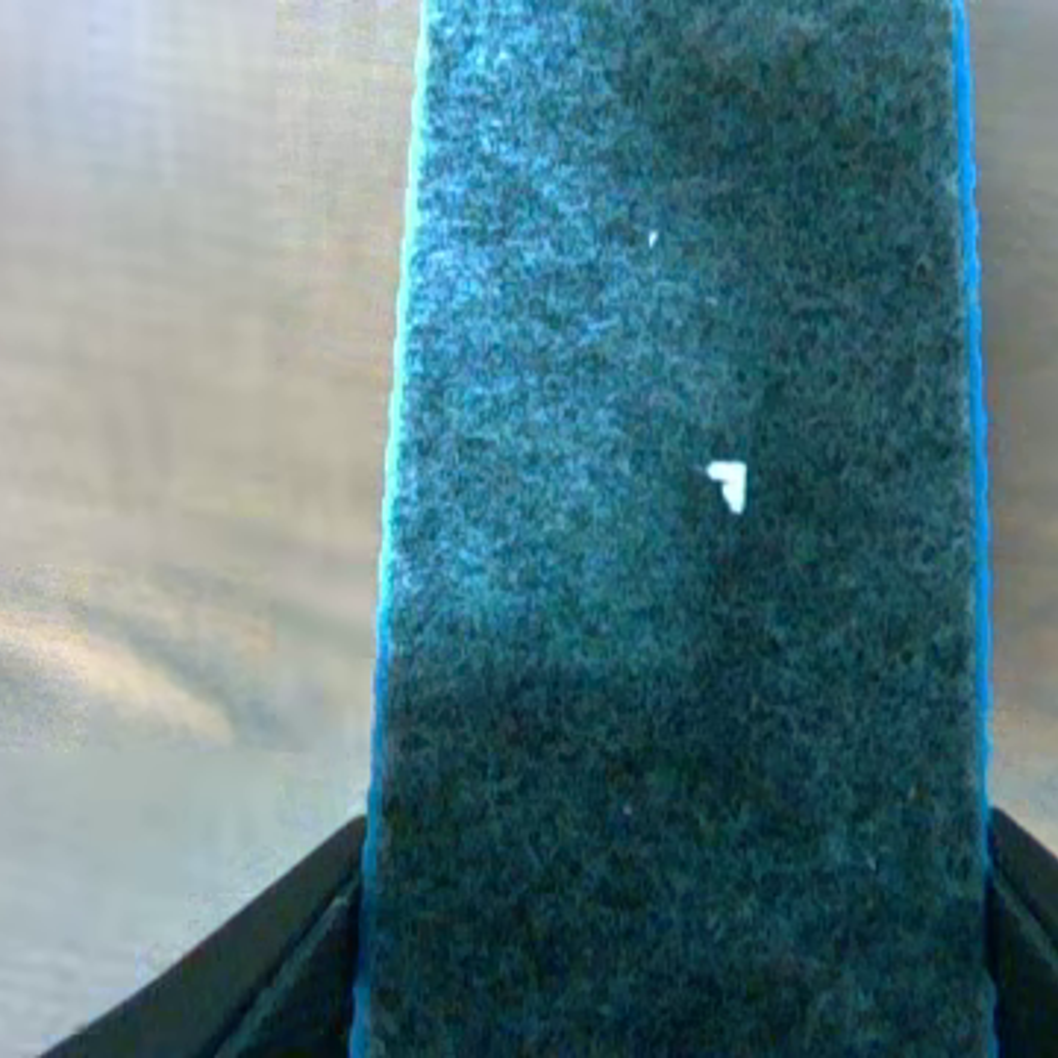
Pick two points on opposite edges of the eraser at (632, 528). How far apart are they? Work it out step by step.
Physical size ≈ 5.2 cm
Edge pixels: (383, 528), (985, 528)
Apparent size = 985 − 383 = 602 px
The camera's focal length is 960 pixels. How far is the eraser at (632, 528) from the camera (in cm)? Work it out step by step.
Distance from the camera = focal length × physical size / apparent size = 960 × 5.2 / 602 = 8.3 cm
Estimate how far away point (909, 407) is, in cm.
8.4
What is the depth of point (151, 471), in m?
0.187
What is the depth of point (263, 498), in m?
0.185
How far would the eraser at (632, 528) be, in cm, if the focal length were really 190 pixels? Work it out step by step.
Distance from the camera = focal length × physical size / apparent size = 190 × 5.2 / 602 = 1.6 cm
